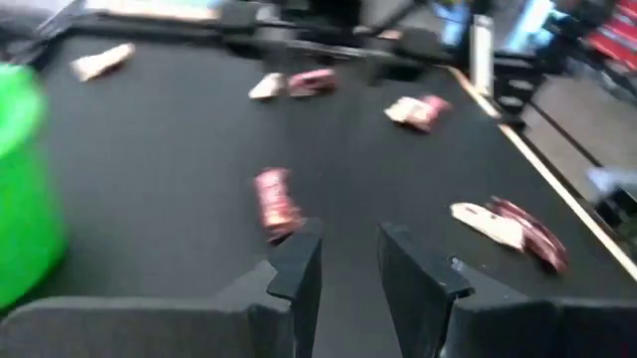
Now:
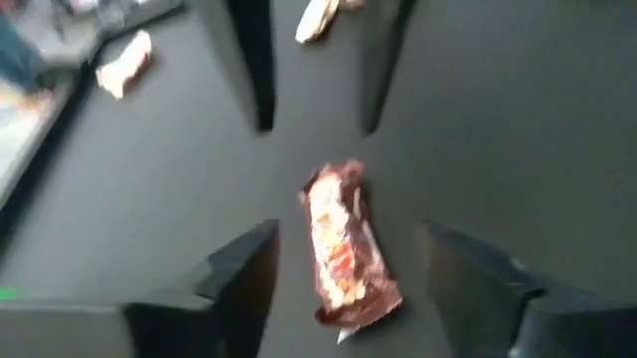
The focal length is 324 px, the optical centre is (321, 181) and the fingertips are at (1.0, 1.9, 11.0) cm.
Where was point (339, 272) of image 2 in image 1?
[278, 210]
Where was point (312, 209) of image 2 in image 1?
[262, 182]
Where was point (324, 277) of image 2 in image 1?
[268, 210]
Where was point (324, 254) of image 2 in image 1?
[271, 201]
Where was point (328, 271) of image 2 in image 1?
[271, 208]
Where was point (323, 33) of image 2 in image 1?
[269, 98]
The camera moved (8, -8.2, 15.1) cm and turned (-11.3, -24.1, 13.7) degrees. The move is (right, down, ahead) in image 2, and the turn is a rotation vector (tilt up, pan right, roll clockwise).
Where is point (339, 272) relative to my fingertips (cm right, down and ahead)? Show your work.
Same point in image 1: (278, 210)
Lens distortion: small
Corrected for the turn = (278, 210) rotated by (11.3, 24.1, -13.7) degrees = (417, 138)
Parallax in y = 138 - 272 = -134 px
Pixels from centre = 138 - 181 = -43 px
Depth = (focal length * move down - pixels from centre * move ahead) / parallax = (324 * (-8.2) - (-43) * 15.1) / (-134) = (-2656.8 - (-649.3)) / (-134) = -2007.5 / (-134) = 15.0 cm
Right of the camera = (x - centre x) * depth / focal length = (339 - 321) * 15.0 / 324 = 0.8 cm
Down from the camera = (y - centre y) * depth / focal length = (272 - 181) * 15.0 / 324 = 4.2 cm
Offset = (right, down, depth) - fingertips = (0.8, 4.2, 15.0) - (1.0, 1.9, 11.0) = (-0.2, 2.3, 4.0) cm
If I closed now, would that point be between the fingertips? no
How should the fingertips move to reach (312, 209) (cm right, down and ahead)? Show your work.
Same point in image 1: (262, 182)
Lens distortion: small
Corrected for the turn = (262, 182) rotated by (11.3, 24.1, -13.7) degrees = (394, 114)
Parallax in y = 114 - 209 = -95 px
Pixels from centre = 114 - 181 = -67 px
Depth = (focal length * move down - pixels from centre * move ahead) / parallax = (324 * (-8.2) - (-67) * 15.1) / (-95) = (-2656.8 - (-1011.7)) / (-95) = -1645.1 / (-95) = 17.3 cm
Right of the camera = (x - centre x) * depth / focal length = (312 - 321) * 17.3 / 324 = -0.5 cm
Down from the camera = (y - centre y) * depth / focal length = (209 - 181) * 17.3 / 324 = 1.5 cm
Offset = (right, down, depth) - fingertips = (-0.5, 1.5, 17.3) - (1.0, 1.9, 11.0) = (-1.5, -0.4, 6.3) cm
If I closed now, would that point be between the fingertips? no
